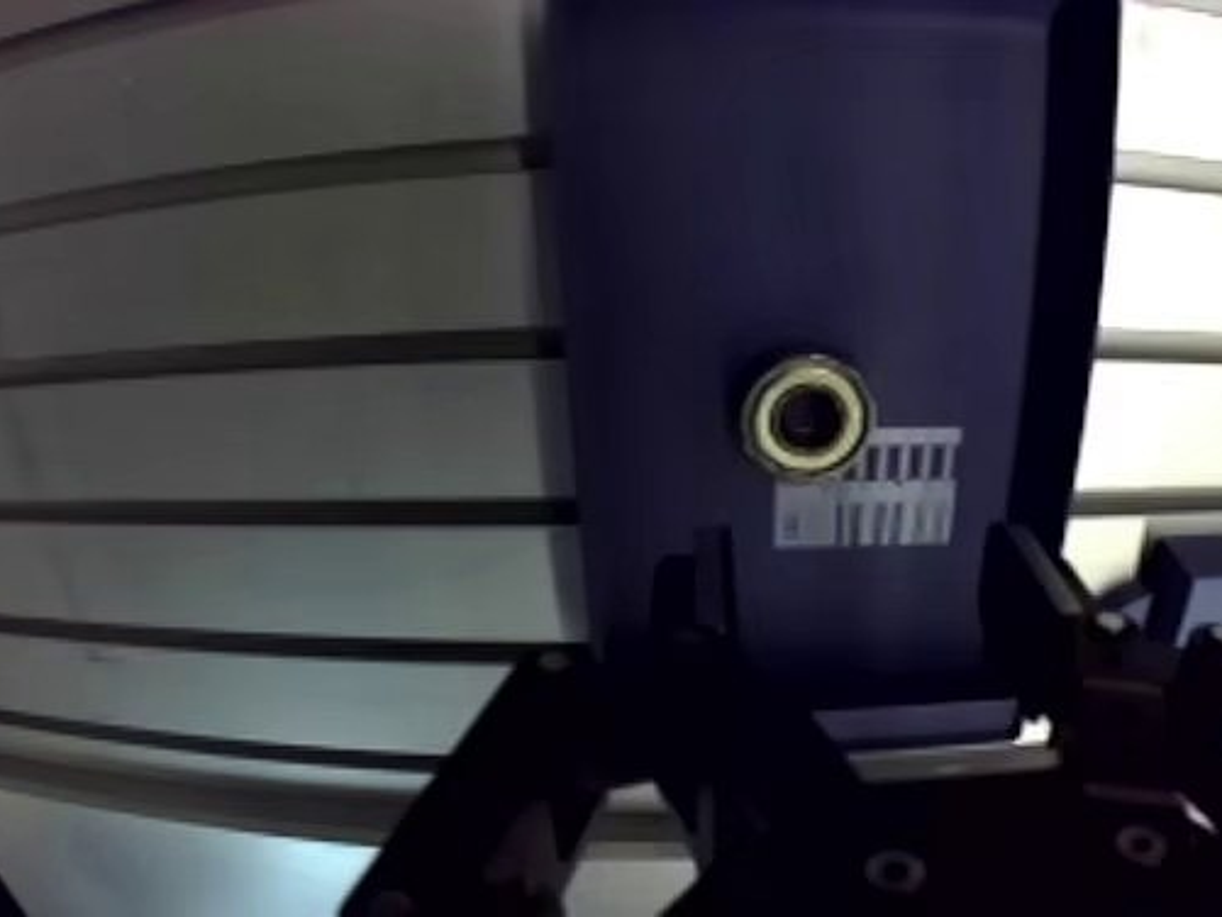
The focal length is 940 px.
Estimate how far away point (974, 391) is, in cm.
24.0
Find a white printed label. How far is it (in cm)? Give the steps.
Pixel: (881, 508)
Opposite edges: (776, 487), (954, 487)
Size in pixels = 954 - 776 = 178 px
Physical size: about 5.0 cm
Distance from the camera = focal length * physical size / size in pixels = 940 * 5.0 / 178 = 26.4 cm
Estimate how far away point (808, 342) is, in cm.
23.4
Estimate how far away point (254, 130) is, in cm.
21.2
